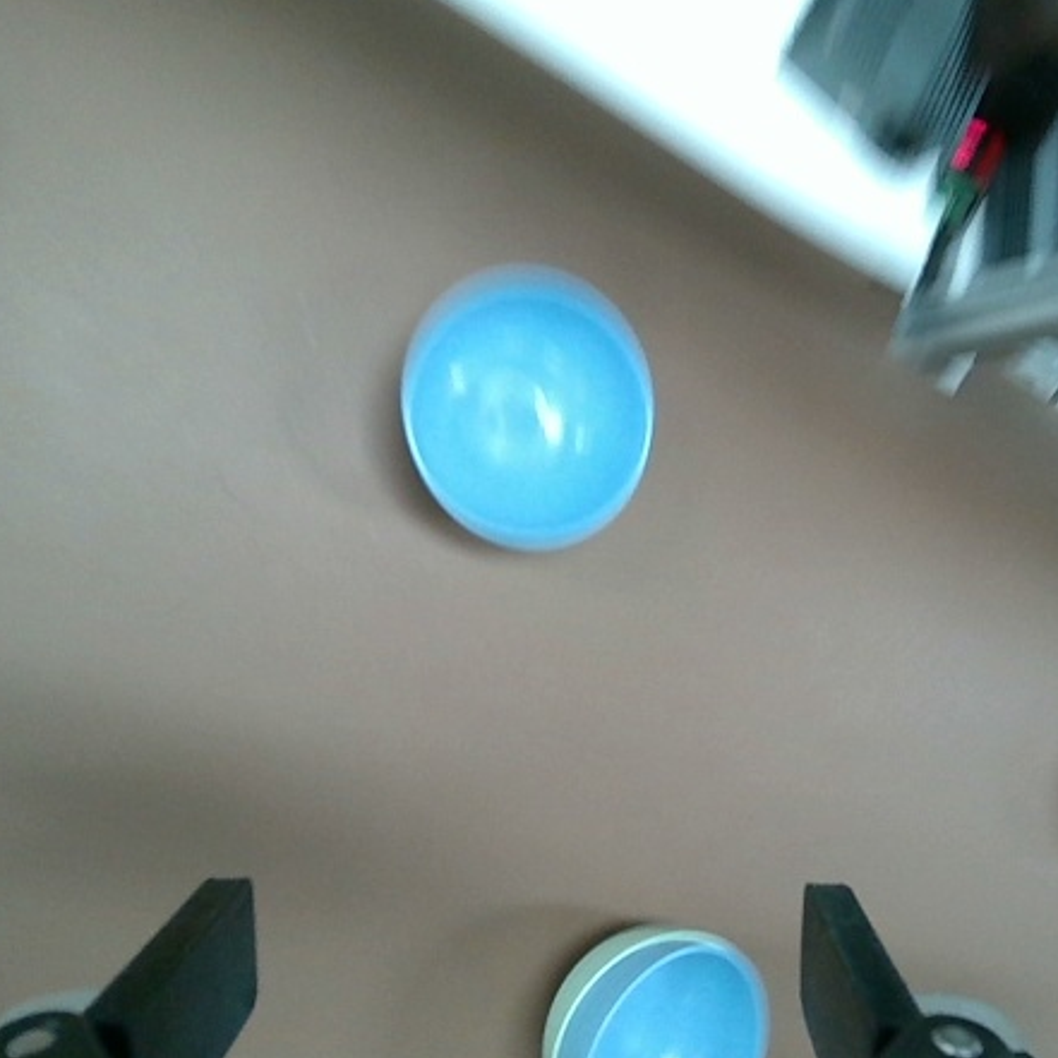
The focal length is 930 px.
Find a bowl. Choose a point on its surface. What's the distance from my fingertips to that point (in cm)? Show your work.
Where the fingertips would meet: pixel (532, 904), depth: about 16.4 cm
Bowl: pixel (526, 385), depth: about 53.2 cm
Forward = object depth - fingertip depth = 53.2 - 16.4 = 36.8 cm
Right of the fingertips: about -2.6 cm
Down from the fingertips: about -15.8 cm
Distance = sqrt(forward^2 + right^2 + down^2) = sqrt(36.8^2 + (-2.6)^2 + (-15.8)^2) = 40.1 cm
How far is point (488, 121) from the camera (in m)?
0.520
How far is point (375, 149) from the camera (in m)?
0.494
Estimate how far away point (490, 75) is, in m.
0.519
